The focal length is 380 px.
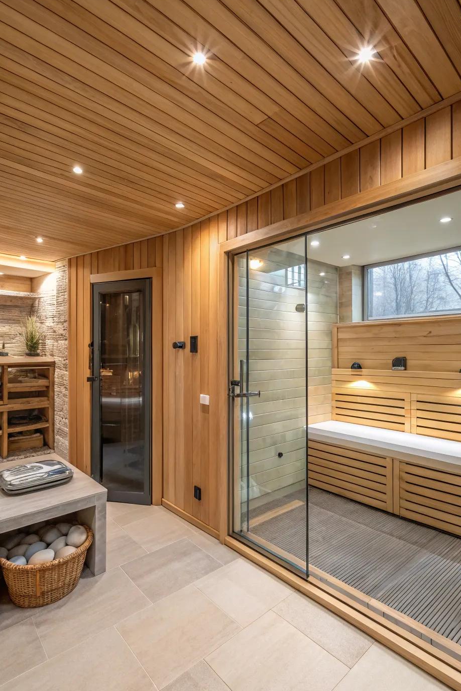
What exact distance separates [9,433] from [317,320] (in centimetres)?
368

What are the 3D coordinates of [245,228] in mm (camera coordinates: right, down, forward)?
(112, -855, 2730)

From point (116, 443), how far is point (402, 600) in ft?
8.79

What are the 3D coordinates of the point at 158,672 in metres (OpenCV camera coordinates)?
(-0.33, 1.50, 1.81)

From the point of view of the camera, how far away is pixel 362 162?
203cm

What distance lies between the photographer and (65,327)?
14.6 ft

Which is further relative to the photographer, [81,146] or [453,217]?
[453,217]

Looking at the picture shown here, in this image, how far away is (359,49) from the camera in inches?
53.7

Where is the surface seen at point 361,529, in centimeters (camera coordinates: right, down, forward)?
(109, 153, 323)

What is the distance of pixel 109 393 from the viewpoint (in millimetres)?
3850

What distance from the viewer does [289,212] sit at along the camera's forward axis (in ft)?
7.98

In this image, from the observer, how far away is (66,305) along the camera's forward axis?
14.6ft

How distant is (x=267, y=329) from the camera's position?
2785 mm

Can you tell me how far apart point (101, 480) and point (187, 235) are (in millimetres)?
2556

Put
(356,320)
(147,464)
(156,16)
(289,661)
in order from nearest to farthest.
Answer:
1. (156,16)
2. (289,661)
3. (147,464)
4. (356,320)

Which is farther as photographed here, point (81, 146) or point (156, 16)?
point (81, 146)

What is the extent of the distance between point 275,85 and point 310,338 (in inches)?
116

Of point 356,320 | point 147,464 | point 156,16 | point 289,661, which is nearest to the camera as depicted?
point 156,16

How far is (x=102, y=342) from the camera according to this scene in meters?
3.91

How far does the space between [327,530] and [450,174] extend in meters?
2.76

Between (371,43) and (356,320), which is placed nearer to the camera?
(371,43)

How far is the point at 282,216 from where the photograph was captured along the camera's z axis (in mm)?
2472

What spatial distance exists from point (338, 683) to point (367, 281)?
3622 mm
